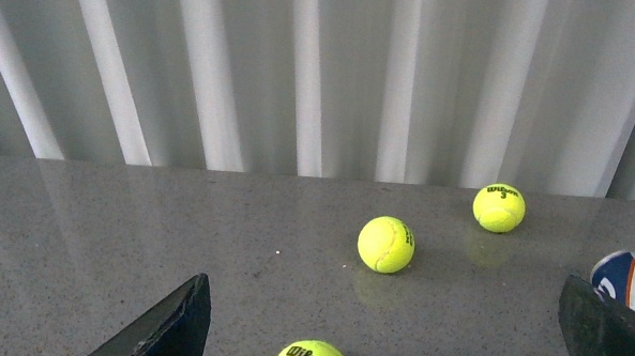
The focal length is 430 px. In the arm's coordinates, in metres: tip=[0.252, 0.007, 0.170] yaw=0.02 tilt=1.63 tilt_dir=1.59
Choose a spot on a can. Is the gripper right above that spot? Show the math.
Can: pixel (634, 277)
Spot straight below the gripper: below the picture
Gap right in the picture ≈ 0.249 m
Gap up in the picture ≈ 0.214 m
Picture right, in the arm's axes = (cos(yaw), sin(yaw)) = (cos(0.02), sin(0.02)) = (1.000, 0.020)
Picture up, in the arm's axes = (-sin(yaw), cos(yaw)) = (-0.020, 1.000)
Move = gap right × picture right + gap up × picture up = 0.249 × (1.000, 0.020) + 0.214 × (-0.020, 1.000) = (0.245, 0.219) m
Goal = tip + move = (0.252, 0.007) + (0.245, 0.219) = (0.497, 0.226) m
Distance to move = √(0.245² + 0.219²) = 0.329 m
Lined up (within 0.02 m)? 0.329 ≥ 0.02, so no
